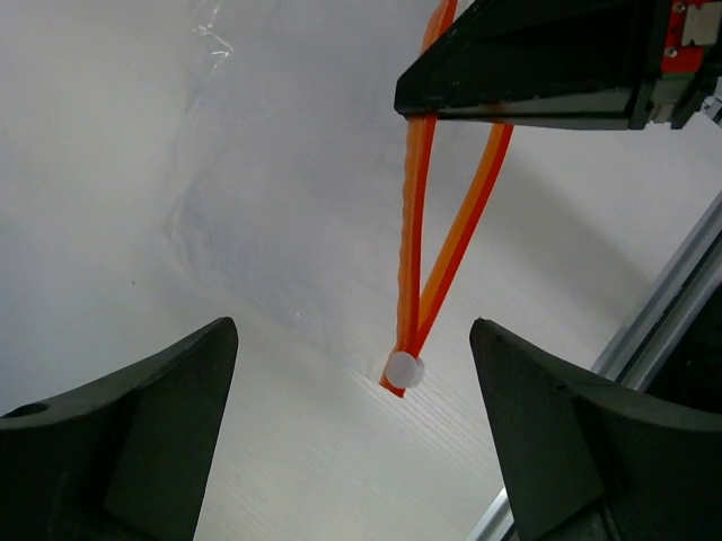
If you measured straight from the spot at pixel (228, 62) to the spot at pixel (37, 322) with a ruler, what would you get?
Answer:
about 27.1 centimetres
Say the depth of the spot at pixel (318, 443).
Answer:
about 35.9 centimetres
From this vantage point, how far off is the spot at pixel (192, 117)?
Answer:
about 38.2 centimetres
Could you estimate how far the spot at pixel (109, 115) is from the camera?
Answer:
about 37.4 centimetres
